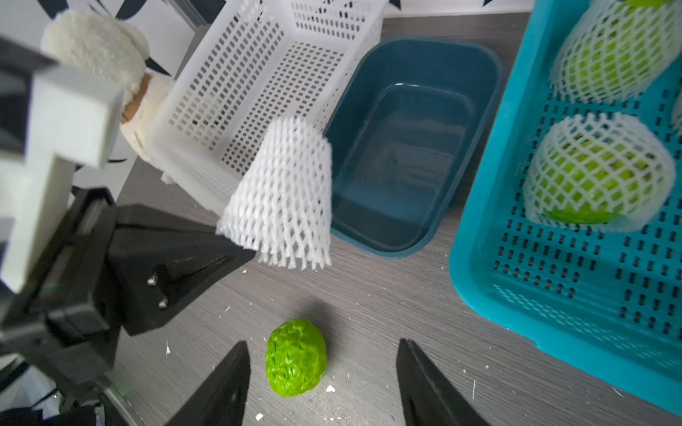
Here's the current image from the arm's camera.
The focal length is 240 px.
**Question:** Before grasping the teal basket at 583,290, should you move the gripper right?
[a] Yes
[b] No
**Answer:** [a] Yes

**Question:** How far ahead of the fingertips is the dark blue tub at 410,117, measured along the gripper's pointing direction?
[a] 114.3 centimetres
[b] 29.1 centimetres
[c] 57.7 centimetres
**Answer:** [b] 29.1 centimetres

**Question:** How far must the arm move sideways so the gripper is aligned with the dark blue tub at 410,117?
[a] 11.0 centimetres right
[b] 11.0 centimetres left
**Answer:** [a] 11.0 centimetres right

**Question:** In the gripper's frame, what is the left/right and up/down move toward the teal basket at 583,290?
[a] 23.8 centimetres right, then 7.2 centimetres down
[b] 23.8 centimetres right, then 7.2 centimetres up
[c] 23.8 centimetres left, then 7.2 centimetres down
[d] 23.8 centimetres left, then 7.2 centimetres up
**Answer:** [a] 23.8 centimetres right, then 7.2 centimetres down

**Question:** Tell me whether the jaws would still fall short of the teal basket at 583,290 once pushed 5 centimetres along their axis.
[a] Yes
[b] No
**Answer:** [a] Yes

